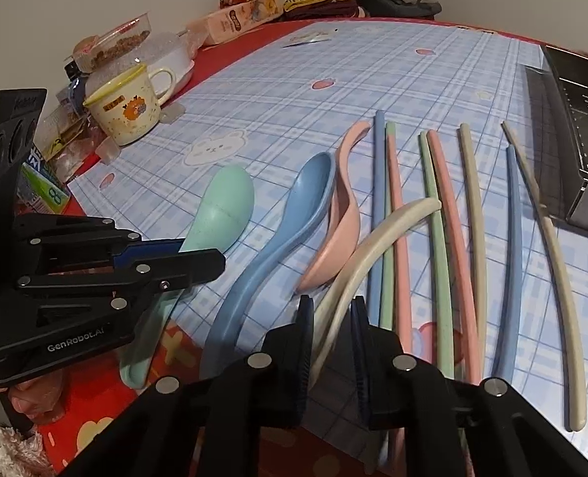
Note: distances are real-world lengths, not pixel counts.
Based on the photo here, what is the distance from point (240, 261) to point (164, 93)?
338 millimetres

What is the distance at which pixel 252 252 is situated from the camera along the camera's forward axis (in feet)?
0.585

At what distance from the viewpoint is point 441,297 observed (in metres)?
0.126

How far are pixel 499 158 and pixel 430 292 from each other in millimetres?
121

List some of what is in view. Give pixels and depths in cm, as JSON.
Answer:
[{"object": "cream spoon", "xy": [381, 234], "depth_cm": 14.0}]

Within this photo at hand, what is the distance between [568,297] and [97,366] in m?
0.271

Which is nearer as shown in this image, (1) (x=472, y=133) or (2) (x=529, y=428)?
(2) (x=529, y=428)

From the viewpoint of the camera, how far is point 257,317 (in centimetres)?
15.1

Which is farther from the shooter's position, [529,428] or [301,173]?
[301,173]

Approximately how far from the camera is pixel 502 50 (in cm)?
29.9

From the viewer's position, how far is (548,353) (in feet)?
0.305

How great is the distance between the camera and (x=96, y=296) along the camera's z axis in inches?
4.20

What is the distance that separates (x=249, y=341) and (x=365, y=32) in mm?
523

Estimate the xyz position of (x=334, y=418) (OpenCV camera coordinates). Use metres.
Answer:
(0.015, 0.075, 0.110)

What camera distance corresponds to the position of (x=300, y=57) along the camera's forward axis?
395 millimetres

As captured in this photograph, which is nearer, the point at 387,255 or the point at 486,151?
the point at 387,255

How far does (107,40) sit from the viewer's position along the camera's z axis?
0.348 m

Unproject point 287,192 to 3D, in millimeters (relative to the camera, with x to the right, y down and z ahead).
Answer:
(-4, -31, 203)
